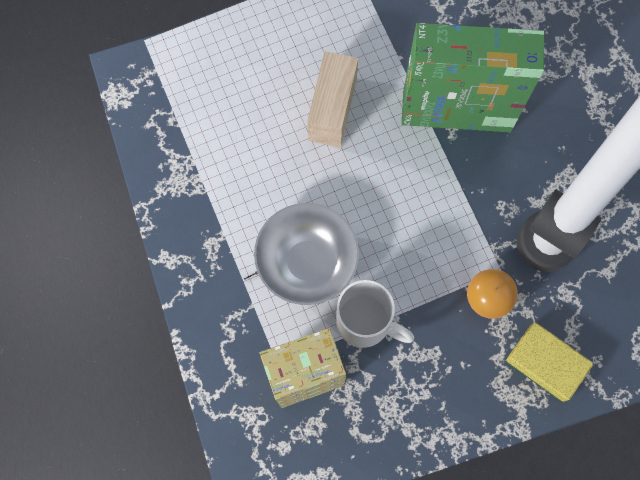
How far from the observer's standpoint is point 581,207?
114.1 cm

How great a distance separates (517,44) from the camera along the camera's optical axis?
1.18m

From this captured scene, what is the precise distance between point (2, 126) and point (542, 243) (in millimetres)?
1321

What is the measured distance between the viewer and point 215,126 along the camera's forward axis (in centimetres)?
138.9

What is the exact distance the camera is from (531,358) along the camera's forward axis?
126.6 centimetres

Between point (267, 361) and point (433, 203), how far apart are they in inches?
14.66

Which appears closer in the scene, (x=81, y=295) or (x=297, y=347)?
(x=297, y=347)

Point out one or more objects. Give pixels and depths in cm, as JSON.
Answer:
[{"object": "mug", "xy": [368, 315], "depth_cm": 131.5}, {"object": "box", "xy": [470, 76], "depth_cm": 120.2}]

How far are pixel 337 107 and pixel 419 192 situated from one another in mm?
175

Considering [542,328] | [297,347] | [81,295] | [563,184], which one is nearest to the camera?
[297,347]

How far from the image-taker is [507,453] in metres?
1.91

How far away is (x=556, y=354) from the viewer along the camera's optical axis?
1267mm

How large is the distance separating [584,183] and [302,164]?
1.418ft

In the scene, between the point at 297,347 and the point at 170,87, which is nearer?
the point at 297,347

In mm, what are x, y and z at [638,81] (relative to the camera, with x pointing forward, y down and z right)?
(1401, -237, 476)

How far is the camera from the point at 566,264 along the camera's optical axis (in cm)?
130.6

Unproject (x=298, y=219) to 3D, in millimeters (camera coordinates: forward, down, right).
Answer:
(1330, -29, -31)

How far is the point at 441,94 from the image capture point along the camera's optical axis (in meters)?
1.26
